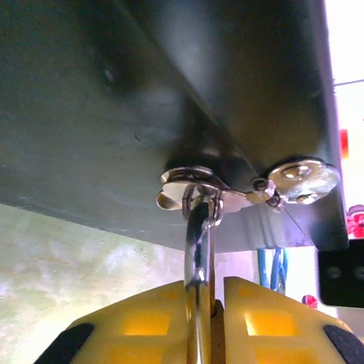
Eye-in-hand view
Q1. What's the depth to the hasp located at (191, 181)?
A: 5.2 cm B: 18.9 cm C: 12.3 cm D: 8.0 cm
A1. D

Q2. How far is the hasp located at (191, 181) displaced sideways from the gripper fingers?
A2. 0.4 cm left

